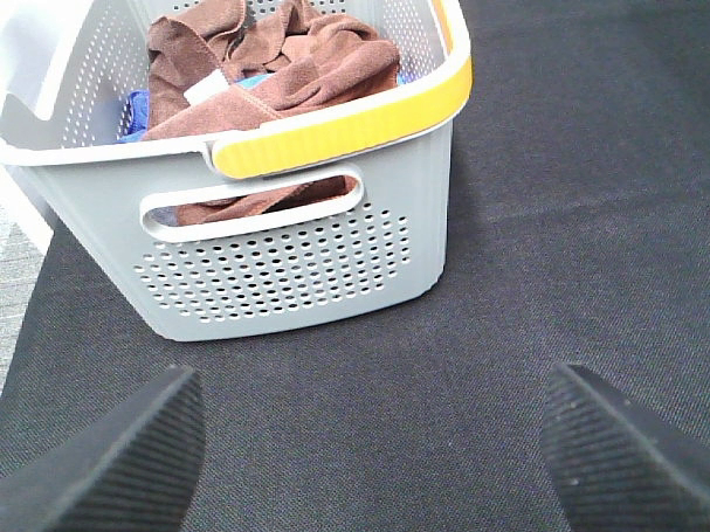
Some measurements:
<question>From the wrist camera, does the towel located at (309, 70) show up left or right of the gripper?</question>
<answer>From what I can see, left.</answer>
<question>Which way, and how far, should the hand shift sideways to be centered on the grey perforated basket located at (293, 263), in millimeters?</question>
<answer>Estimate: 47mm left.</answer>
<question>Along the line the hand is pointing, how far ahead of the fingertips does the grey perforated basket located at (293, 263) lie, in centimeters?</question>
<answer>Estimated 24.0cm.</answer>
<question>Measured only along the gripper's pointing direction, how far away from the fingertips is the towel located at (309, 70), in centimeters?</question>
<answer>37.4cm along the approach axis.</answer>
